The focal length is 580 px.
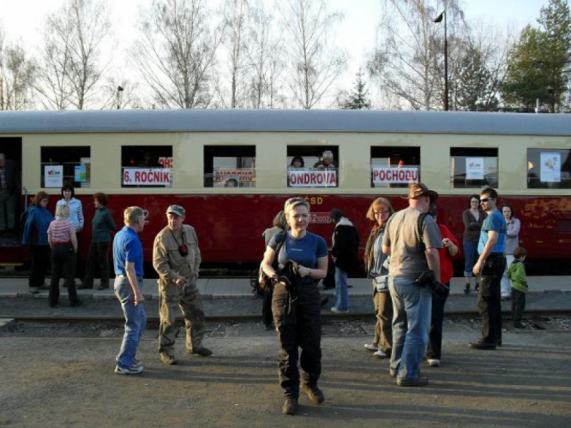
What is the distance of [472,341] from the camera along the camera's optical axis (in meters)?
7.25

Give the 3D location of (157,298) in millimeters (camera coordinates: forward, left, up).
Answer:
(9766, 2154, -1419)

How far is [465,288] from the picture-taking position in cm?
1033

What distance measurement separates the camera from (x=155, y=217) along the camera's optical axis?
11.1m

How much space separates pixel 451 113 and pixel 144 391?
345 inches

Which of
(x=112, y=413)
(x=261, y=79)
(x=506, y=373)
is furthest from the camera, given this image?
(x=261, y=79)

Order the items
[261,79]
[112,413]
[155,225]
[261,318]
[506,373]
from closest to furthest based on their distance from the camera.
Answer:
[112,413] < [506,373] < [261,318] < [155,225] < [261,79]

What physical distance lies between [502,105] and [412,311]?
4169 centimetres

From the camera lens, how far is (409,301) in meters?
5.32

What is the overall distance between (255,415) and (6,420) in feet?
6.55

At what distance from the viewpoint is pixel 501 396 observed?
17.1 feet

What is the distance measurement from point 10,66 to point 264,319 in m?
42.9

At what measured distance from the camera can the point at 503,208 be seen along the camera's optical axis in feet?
31.6

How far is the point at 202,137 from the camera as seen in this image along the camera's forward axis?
11.2 m

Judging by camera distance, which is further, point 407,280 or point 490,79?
point 490,79

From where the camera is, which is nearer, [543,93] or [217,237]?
[217,237]

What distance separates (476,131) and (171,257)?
7522mm

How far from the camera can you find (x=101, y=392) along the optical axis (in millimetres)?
5352

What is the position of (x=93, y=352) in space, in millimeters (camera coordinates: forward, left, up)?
(6797, 2251, -1619)

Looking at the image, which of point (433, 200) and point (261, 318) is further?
point (261, 318)

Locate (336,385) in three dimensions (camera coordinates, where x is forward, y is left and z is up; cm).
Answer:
(555, -49, -164)

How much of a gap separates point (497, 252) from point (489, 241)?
0.32 metres

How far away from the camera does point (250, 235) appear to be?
11227 mm
